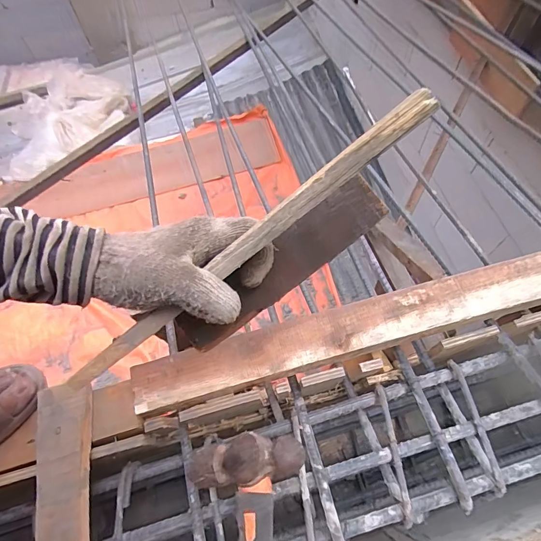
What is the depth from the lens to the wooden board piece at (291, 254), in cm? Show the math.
Edge pixels: (185, 343), (374, 193)
Physical size parallel to the image plane ≈ 20.0 cm
Apparent size = √((374 − 185)² + (343 − 193)²) = 241 px
Focal length ≈ 380 px
Depth = focal length × physical size ÷ apparent size = 380 × 20.0 ÷ 241 = 31.5 cm
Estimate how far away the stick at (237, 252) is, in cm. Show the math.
Edge pixels: (75, 388), (431, 95)
Physical size parallel to the image plane ≈ 31.9 cm
Apparent size = √((431 − 75)² + (388 − 95)²) = 461 px
Depth = focal length × physical size ÷ apparent size = 380 × 31.9 ÷ 461 = 26.3 cm
